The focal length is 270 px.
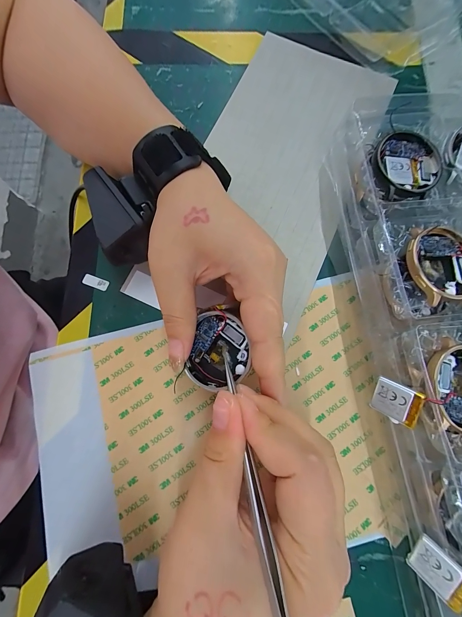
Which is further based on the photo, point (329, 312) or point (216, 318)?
point (329, 312)

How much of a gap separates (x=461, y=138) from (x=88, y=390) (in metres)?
0.308

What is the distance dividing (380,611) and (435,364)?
0.155m

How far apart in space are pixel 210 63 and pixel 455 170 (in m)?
0.230

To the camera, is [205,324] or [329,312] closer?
[205,324]

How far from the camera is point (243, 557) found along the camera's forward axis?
4.20 inches

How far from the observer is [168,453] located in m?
0.180

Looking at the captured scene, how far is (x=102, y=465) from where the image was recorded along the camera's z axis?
17.9 cm

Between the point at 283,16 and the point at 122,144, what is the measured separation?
23.6 cm

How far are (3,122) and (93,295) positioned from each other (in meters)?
1.382

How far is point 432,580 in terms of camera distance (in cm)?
12.6

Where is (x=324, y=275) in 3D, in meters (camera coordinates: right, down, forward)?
(0.072, -0.025, 0.210)

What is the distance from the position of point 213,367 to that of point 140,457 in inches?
3.28

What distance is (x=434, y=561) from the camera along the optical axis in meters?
0.126

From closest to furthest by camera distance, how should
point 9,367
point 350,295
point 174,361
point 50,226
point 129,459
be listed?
point 174,361 < point 129,459 < point 350,295 < point 9,367 < point 50,226

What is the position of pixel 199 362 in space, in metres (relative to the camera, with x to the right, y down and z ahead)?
(-0.019, 0.032, 0.163)

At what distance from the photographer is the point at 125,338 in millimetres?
196

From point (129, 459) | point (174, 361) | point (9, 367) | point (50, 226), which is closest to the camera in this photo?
point (174, 361)

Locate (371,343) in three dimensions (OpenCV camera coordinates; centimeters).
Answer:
(10.1, 2.5, 19.5)

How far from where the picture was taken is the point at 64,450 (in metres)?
0.180

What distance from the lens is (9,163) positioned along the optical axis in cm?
104.6

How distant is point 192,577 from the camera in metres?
0.104

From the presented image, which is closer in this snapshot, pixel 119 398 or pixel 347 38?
pixel 119 398
